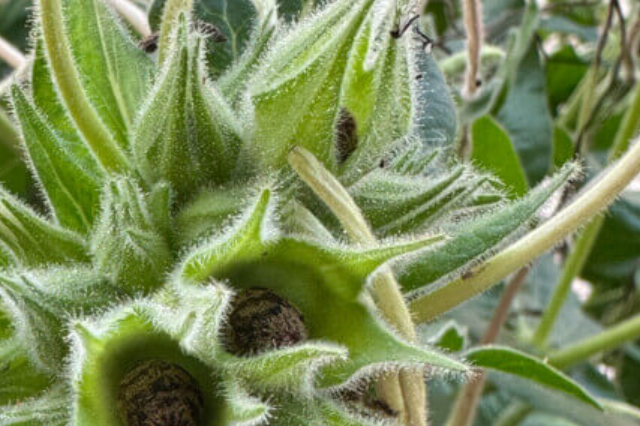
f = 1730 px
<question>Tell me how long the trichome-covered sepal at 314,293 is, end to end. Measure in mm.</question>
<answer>17</answer>
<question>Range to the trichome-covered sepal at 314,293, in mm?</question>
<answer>111</answer>
